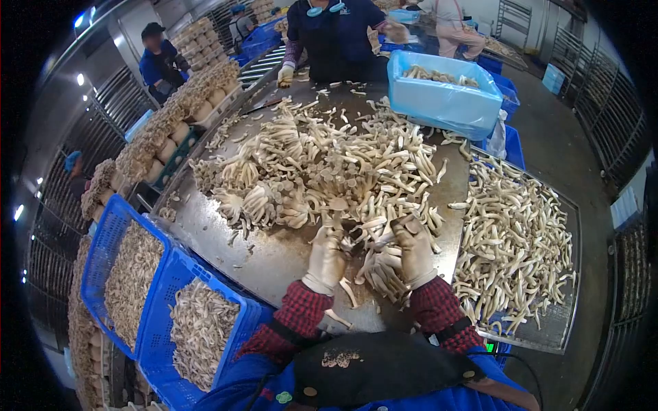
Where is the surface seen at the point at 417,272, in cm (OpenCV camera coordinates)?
(14.5, 10.4, 35.6)

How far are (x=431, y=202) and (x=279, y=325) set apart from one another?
0.57 m

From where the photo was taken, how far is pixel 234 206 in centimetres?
68.6

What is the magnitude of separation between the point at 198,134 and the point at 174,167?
247 millimetres

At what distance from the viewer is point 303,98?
104.2cm

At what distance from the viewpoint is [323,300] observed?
0.37 m

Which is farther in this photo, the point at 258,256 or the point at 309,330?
the point at 258,256

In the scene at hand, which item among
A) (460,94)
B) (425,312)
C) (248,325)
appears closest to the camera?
(425,312)

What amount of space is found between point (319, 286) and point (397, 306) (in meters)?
0.27

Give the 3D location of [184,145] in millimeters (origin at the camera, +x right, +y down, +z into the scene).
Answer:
(-915, -421, 967)

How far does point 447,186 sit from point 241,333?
78.2 cm

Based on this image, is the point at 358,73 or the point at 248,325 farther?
the point at 358,73

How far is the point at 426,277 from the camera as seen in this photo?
35.5cm

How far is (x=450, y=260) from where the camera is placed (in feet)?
1.78

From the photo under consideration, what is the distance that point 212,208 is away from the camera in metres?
0.79

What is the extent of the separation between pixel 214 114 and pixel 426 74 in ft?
4.00

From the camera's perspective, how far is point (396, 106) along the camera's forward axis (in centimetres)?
66.6

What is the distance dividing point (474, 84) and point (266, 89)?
127.3 centimetres

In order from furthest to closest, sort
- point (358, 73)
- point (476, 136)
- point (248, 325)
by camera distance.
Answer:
point (358, 73)
point (476, 136)
point (248, 325)

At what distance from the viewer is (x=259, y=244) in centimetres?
67.2

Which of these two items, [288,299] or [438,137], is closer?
[288,299]

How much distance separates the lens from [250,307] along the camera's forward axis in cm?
49.1

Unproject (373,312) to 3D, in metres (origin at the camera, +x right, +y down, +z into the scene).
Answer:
(0.095, 0.261, 0.518)
